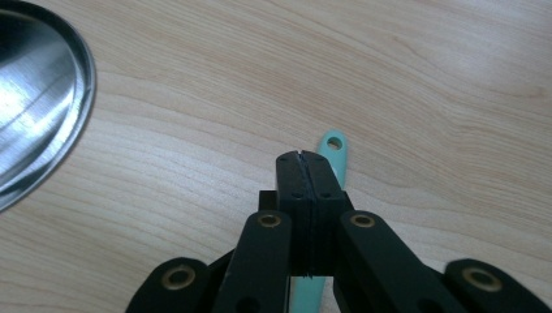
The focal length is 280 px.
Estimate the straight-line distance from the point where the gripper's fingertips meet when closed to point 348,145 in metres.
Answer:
0.056

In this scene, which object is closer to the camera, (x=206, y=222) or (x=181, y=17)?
(x=206, y=222)

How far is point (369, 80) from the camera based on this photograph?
17.2 cm

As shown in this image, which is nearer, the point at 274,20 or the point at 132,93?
the point at 132,93

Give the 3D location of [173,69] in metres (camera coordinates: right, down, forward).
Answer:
(-0.061, -0.052, 0.169)

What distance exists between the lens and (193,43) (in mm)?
176

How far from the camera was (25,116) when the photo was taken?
15.3cm

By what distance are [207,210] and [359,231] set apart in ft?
0.305

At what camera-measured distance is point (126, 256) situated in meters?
0.133

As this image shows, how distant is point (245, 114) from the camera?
161 mm

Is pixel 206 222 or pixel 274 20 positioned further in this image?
pixel 274 20

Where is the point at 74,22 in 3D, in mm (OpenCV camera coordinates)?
(-127, -84, 178)

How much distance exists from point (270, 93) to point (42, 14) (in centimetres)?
15.1

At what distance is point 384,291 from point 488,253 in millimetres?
128

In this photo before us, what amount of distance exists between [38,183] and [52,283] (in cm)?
5.0

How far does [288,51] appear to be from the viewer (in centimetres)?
17.7

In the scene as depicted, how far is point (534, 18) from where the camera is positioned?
0.638ft

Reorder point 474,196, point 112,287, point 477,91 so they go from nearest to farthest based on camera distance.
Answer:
1. point 112,287
2. point 474,196
3. point 477,91

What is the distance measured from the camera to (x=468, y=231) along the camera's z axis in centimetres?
14.3

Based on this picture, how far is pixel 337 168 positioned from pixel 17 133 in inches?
6.74

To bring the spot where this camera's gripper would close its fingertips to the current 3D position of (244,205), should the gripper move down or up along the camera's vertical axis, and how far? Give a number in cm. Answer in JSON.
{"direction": "down", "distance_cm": 1.8}

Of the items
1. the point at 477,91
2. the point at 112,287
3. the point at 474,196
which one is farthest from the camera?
the point at 477,91

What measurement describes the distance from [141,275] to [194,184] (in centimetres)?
4.8

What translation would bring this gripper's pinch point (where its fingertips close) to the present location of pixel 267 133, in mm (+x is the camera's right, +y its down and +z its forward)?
(-13, -19, 45)

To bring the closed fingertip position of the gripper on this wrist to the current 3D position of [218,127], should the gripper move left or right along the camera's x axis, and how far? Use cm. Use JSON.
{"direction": "left", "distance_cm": 4.1}

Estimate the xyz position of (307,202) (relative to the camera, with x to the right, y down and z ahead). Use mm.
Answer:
(9, 13, 77)

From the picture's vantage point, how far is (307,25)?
0.185 meters
